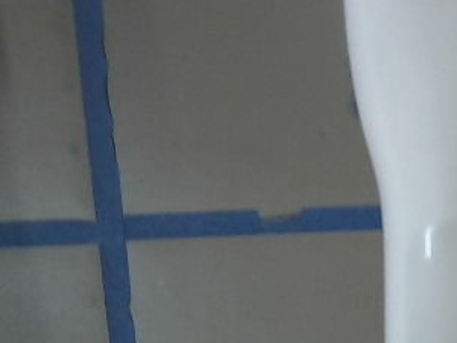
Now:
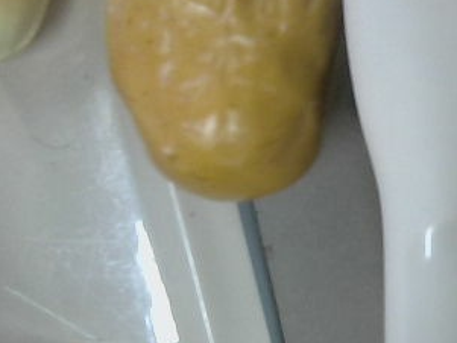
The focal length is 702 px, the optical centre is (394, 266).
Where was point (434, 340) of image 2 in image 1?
moved
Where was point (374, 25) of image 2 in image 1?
moved
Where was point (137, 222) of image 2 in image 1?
out of view
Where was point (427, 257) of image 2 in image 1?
moved
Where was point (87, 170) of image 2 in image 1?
out of view
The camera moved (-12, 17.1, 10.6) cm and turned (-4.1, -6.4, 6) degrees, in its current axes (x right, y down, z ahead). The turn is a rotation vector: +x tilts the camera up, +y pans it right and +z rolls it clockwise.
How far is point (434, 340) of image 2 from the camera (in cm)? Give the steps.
In image 1: it moved, so can't triangulate
Estimated depth ≈ 13.4 cm
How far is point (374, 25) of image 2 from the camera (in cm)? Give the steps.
In image 1: it moved, so can't triangulate
Estimated depth ≈ 13.4 cm
